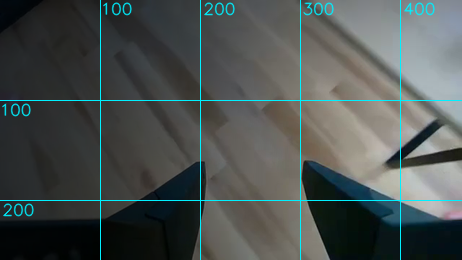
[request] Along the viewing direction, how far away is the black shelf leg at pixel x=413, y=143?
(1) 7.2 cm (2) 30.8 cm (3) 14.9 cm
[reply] (2) 30.8 cm
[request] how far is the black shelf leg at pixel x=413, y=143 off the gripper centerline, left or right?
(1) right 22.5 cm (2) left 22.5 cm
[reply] (1) right 22.5 cm
